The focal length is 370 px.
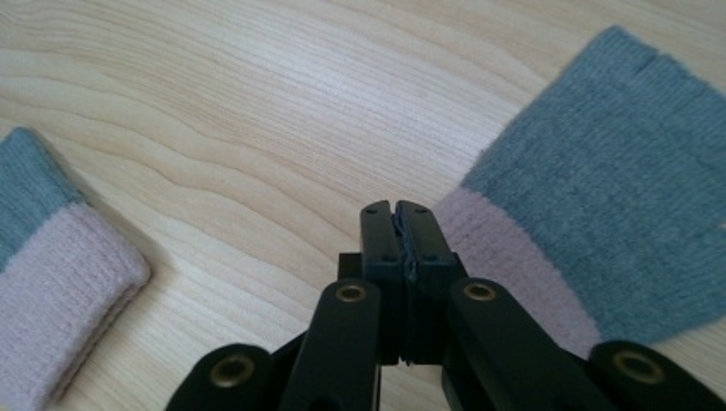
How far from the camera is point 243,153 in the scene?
0.581 ft

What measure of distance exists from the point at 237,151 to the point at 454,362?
143mm

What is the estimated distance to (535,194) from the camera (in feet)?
0.50

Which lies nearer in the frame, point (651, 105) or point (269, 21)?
point (651, 105)

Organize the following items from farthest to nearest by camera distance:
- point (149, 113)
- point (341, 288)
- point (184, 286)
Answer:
point (149, 113)
point (184, 286)
point (341, 288)

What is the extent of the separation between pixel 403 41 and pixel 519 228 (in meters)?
0.10

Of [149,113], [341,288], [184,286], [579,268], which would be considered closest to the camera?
[341,288]

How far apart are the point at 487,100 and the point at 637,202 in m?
0.07

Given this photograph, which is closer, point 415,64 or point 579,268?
point 579,268

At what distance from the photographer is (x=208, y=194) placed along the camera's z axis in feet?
0.57

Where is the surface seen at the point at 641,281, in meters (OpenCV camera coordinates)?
(0.108, 0.029, 0.142)

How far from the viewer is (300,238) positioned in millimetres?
165

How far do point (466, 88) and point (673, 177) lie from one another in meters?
0.09

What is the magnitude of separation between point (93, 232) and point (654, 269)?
9.16 inches

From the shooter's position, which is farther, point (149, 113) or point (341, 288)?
point (149, 113)

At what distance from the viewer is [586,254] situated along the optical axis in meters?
0.15

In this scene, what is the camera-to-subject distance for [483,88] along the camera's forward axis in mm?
169

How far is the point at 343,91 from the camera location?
0.18 metres

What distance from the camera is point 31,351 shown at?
0.501ft

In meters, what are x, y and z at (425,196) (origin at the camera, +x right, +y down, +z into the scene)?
(0.028, -0.005, 0.162)

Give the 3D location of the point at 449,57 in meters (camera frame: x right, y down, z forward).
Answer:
(0.041, -0.070, 0.174)

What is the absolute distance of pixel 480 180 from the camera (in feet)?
0.52

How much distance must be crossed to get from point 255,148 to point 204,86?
0.150 ft
